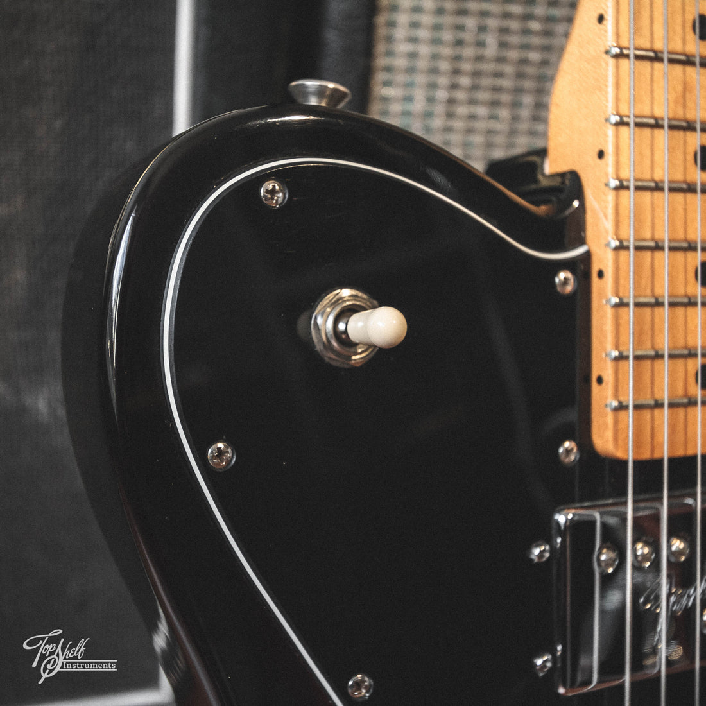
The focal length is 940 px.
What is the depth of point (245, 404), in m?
0.199
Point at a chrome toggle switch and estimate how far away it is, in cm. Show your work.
Location: (353, 327)
Edges: (310, 327), (406, 327)
Size in pixels = 406 − 310 = 96 px
True size ≈ 2.1 cm
Distance from the camera = focal length × true size ÷ size in pixels = 940 × 2.1 ÷ 96 = 20.6 cm
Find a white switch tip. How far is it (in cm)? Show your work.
Location: (378, 327)
Edges: (346, 327), (406, 326)
Size in pixels = √((406 − 346)² + (327 − 326)²) = 60 px
True size ≈ 1.2 cm
Distance from the camera = focal length × true size ÷ size in pixels = 940 × 1.2 ÷ 60 = 18.8 cm
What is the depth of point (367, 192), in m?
0.212
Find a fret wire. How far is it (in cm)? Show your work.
Location: (652, 244)
Edges: (606, 244), (697, 245)
Size in pixels = √((697 − 606)² + (245 − 244)²) = 91 px
True size ≈ 2.3 cm
Distance from the camera = focal length × true size ÷ size in pixels = 940 × 2.3 ÷ 91 = 23.8 cm
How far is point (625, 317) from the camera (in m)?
0.236
